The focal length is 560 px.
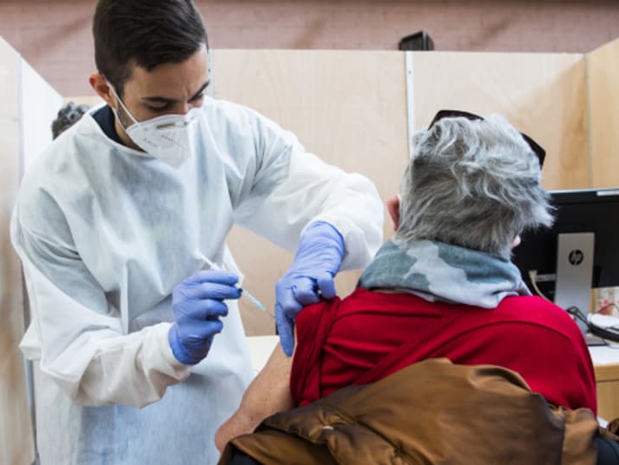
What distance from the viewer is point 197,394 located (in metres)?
1.19

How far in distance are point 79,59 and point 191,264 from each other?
4.14 meters

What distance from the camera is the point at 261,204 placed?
1.35 meters

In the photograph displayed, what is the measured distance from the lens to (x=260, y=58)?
8.62ft

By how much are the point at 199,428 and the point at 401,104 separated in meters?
2.00

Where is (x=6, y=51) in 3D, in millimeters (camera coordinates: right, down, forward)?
(-951, -568, 1713)

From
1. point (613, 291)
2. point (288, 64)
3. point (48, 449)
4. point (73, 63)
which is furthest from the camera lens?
point (73, 63)

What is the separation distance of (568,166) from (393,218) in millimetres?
2313

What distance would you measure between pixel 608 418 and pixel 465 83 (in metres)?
1.71

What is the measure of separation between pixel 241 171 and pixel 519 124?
211cm

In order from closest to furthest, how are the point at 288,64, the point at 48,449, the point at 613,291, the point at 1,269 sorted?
the point at 48,449
the point at 1,269
the point at 613,291
the point at 288,64

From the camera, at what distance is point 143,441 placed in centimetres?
113

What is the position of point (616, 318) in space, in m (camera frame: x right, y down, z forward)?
(1.18, 0.33, 2.23)

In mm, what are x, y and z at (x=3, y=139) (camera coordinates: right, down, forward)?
(-939, -287, 1676)

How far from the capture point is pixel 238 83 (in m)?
2.62

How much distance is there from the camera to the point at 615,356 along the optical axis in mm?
1681

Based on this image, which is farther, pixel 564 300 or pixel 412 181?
pixel 564 300

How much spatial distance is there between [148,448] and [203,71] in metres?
0.75

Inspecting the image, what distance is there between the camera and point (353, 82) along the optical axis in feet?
8.88

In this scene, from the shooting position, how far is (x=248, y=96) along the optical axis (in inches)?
104

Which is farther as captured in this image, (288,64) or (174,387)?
(288,64)

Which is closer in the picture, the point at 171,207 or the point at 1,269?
the point at 171,207

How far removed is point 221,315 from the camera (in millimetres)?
960
